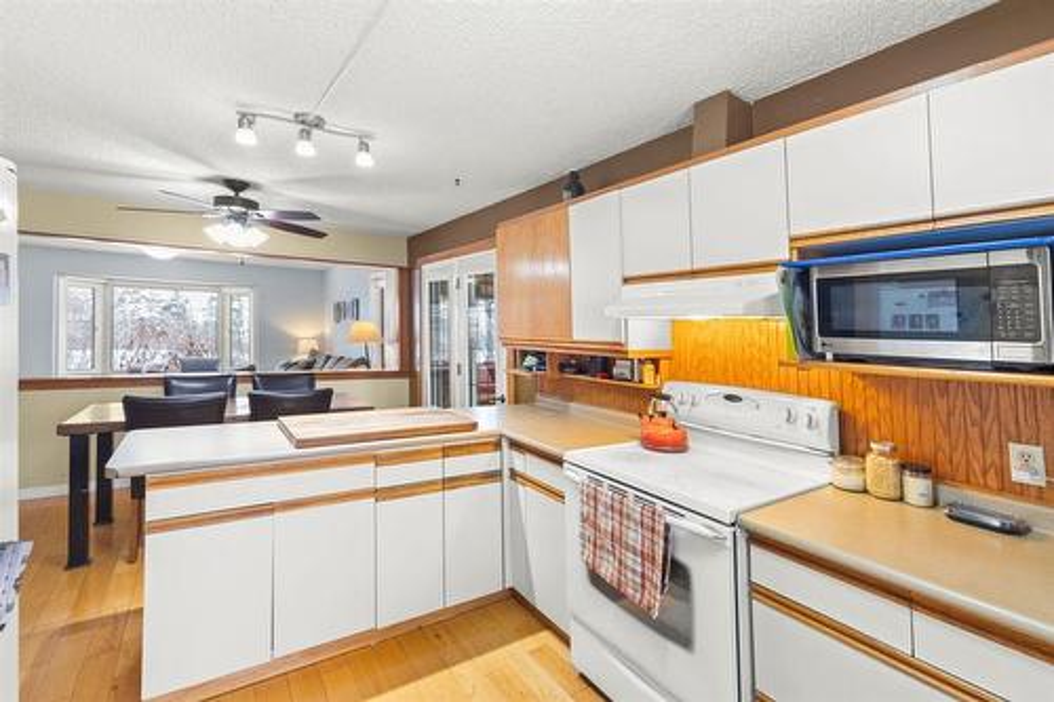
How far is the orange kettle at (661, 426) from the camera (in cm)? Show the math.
Edges: (661, 392), (661, 452)
Real span ≈ 25.6 cm
Span in the image = 452 - 392 = 60 px
Focal length ≈ 500 px
Depth = focal length × real span / span in the image = 500 × 25.6 / 60 = 213.3 cm
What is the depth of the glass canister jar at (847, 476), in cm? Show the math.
Edges: (847, 455), (847, 491)
Real span ≈ 12.0 cm
Span in the image = 491 - 455 = 36 px
Depth = focal length × real span / span in the image = 500 × 12.0 / 36 = 166.7 cm
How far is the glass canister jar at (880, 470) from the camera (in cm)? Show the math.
Edges: (884, 440), (884, 500)
Real span ≈ 18.8 cm
Span in the image = 500 - 440 = 60 px
Depth = focal length × real span / span in the image = 500 × 18.8 / 60 = 156.7 cm
